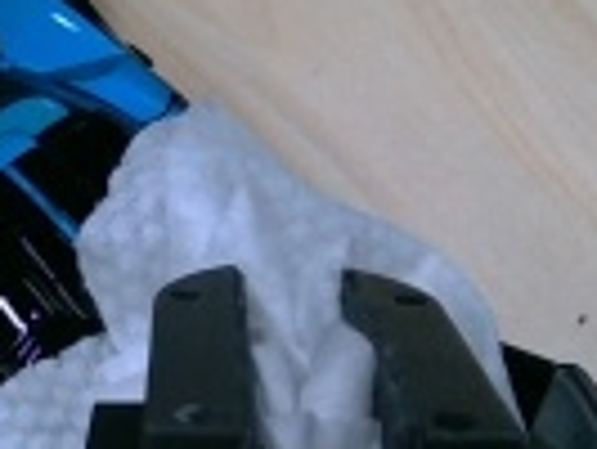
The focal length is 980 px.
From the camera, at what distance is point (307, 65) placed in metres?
0.189

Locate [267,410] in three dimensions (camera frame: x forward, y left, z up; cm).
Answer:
(8.6, 0.3, -1.7)

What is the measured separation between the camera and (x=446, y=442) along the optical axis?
71 mm

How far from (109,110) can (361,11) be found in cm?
6.3

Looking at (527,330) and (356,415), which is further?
(527,330)

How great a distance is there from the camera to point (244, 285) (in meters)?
0.097

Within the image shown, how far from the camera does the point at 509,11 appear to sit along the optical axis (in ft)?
0.642

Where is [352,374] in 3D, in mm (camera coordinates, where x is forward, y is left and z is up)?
(89, -5, -14)

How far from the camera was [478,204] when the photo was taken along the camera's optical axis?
0.171m

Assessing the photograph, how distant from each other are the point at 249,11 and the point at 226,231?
0.099 meters

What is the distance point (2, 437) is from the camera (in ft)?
0.338

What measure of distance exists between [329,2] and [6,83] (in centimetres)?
7.0

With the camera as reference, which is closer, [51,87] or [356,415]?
[356,415]

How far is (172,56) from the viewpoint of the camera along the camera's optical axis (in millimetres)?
190

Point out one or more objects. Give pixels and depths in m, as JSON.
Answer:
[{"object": "white wipe", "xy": [307, 235], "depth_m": 0.108}]

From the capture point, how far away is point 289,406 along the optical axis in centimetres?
8.7
